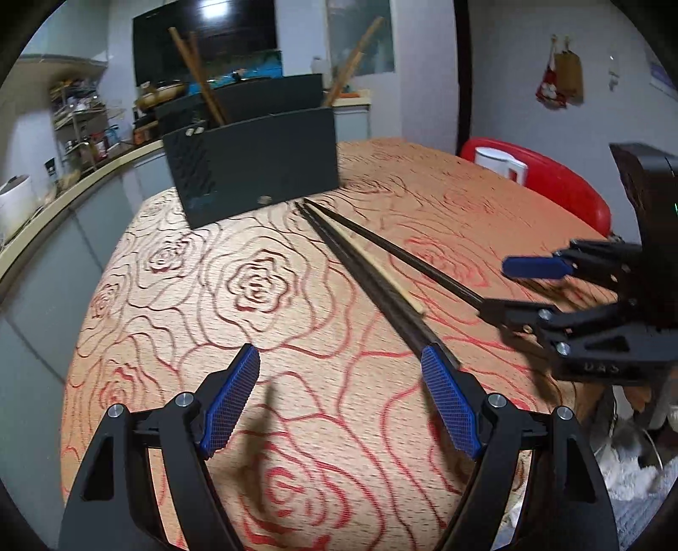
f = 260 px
- the spot at (314,389) depth (from camera) (meters): 0.131
- estimated depth of the spot at (350,407) (meters): 0.122
- the spot at (490,122) range from camera (meters): 1.669
